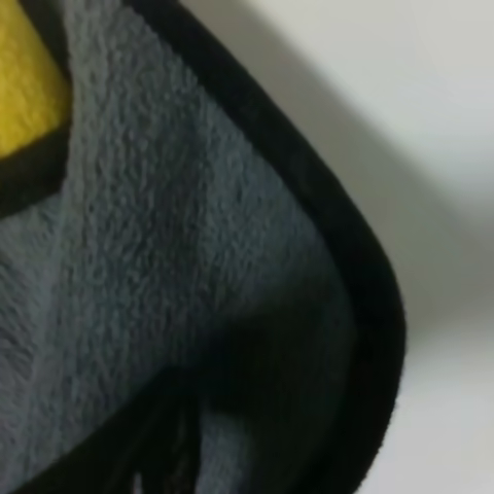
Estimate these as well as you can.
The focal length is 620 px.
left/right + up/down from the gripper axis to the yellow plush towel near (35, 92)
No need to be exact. Left: 2 inches, up: 2 inches.
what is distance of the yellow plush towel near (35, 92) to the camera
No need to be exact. 5 inches.
